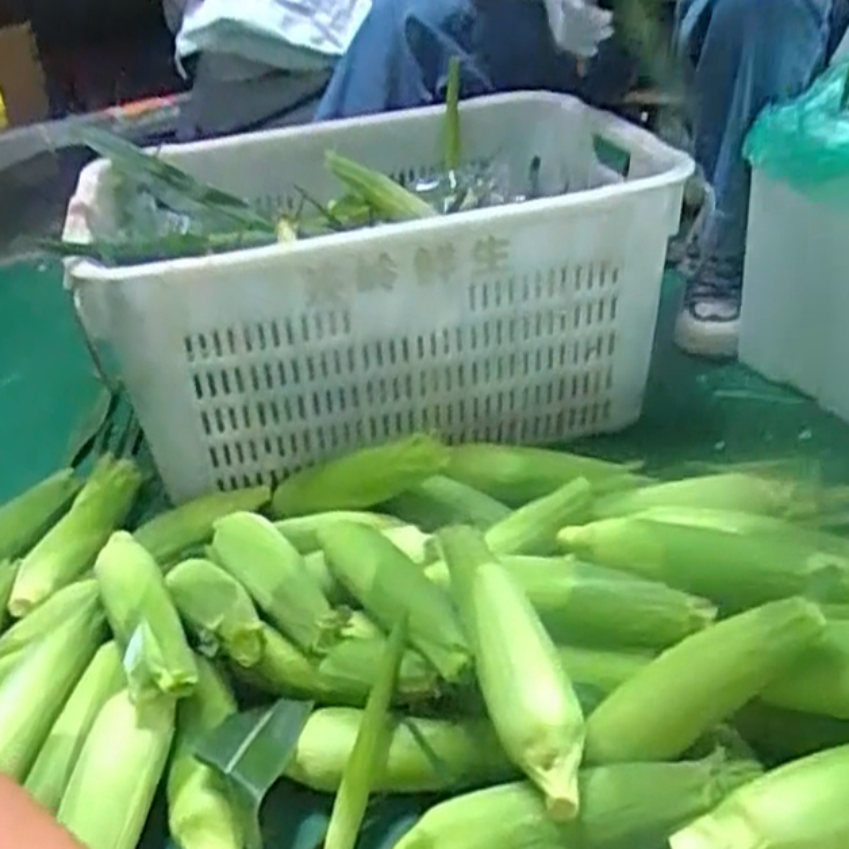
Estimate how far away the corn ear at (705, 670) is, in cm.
62.8
